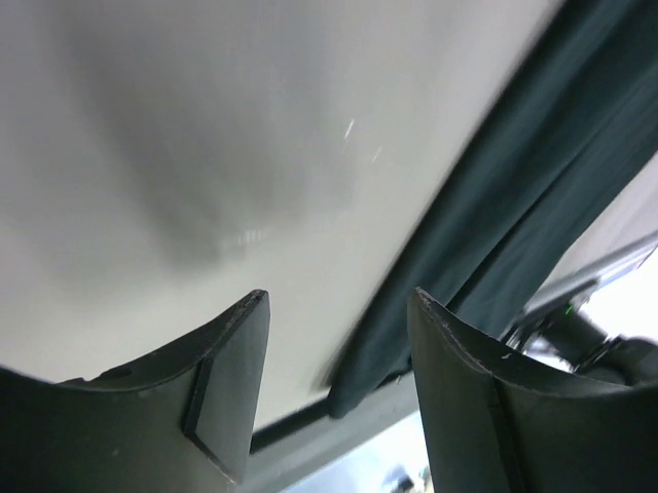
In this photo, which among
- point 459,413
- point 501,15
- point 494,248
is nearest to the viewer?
point 459,413

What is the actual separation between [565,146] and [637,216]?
34.9 cm

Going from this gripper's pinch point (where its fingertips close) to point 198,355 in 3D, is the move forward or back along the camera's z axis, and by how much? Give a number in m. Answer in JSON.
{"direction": "back", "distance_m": 0.064}

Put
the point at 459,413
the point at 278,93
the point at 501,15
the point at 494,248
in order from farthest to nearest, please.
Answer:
the point at 494,248 → the point at 501,15 → the point at 278,93 → the point at 459,413

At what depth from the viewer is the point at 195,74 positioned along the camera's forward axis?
0.105m

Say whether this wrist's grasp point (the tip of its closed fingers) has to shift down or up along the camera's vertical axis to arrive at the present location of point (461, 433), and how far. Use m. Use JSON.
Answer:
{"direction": "down", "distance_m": 0.020}

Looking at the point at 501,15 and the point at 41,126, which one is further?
the point at 501,15

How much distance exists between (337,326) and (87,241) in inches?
5.99

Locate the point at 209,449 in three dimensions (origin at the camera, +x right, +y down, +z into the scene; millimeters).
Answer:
(-26, 42, 82)

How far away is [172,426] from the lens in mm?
65

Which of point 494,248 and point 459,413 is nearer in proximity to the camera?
point 459,413

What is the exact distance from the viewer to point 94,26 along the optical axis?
0.087 meters

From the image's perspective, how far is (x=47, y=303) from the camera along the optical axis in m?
0.126

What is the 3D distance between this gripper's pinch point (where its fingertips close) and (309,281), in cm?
4.8

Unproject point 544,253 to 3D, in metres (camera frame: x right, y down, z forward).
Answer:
(0.179, 0.005, 0.340)

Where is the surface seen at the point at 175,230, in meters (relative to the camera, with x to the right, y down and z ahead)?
(-0.053, -0.006, 0.134)

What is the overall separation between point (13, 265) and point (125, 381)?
0.244ft

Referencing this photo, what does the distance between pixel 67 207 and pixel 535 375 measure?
0.397 ft

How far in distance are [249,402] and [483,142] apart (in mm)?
154

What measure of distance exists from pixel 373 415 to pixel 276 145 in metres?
0.343

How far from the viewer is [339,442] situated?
0.397 m

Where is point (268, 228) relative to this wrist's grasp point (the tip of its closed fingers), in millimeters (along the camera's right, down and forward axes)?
(-26, -26, 7)

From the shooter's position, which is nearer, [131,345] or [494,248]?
[131,345]

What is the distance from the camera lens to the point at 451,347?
9.1cm

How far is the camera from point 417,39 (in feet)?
0.445

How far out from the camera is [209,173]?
0.127m

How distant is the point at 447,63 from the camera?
15.0cm
